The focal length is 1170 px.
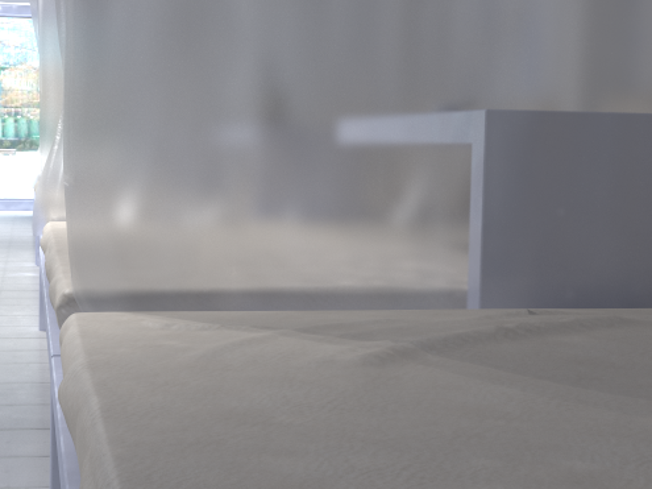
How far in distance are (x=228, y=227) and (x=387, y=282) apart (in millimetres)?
317

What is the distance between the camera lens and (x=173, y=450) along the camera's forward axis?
3.40 feet

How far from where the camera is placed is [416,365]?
56.7 inches

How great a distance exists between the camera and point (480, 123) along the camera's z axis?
2.19m

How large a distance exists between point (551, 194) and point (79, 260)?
88 centimetres

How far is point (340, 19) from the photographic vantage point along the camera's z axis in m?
2.08

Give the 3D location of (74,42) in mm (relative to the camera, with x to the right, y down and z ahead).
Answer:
(-433, -348, 1981)

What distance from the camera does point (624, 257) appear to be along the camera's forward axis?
2.26 m

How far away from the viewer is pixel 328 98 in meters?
2.08

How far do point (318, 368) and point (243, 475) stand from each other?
44 cm

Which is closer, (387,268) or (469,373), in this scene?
(469,373)

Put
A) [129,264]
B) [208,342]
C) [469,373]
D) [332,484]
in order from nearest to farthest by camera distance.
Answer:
[332,484] → [469,373] → [208,342] → [129,264]

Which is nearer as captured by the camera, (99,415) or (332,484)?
(332,484)

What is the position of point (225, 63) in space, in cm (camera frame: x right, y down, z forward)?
(-18, -32, 204)

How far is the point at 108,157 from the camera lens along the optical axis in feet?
6.61

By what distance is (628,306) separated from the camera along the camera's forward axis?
2271 mm

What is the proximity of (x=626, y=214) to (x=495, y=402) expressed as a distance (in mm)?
1062

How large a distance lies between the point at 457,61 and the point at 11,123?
11.2 metres

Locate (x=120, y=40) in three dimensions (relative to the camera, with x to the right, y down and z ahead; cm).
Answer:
(-36, -36, 201)

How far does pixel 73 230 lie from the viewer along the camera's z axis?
1973 mm

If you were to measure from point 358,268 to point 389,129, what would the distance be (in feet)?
0.85

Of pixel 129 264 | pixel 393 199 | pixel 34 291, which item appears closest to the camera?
pixel 129 264
